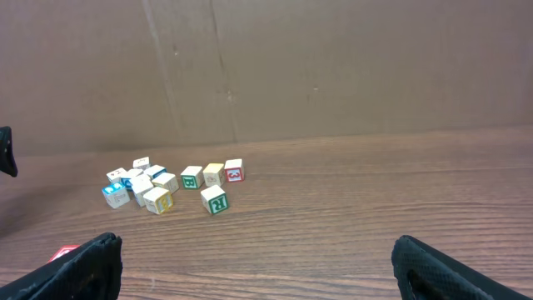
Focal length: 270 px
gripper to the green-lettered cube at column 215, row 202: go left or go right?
left
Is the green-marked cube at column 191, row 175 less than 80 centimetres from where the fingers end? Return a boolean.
true
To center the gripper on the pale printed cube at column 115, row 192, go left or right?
left
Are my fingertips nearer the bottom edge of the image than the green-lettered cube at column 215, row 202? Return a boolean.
true
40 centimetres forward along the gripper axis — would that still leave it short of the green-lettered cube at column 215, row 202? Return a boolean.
false
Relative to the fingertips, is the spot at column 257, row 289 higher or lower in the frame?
lower
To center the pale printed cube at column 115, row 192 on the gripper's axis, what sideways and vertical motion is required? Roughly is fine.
left by 25 centimetres, down by 19 centimetres
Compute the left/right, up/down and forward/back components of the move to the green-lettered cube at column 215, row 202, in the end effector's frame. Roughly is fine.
left by 8 centimetres, down by 17 centimetres, forward by 26 centimetres
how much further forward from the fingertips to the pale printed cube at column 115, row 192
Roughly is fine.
about 31 centimetres
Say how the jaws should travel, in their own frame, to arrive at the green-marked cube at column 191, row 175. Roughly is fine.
left by 13 centimetres, down by 17 centimetres, forward by 34 centimetres
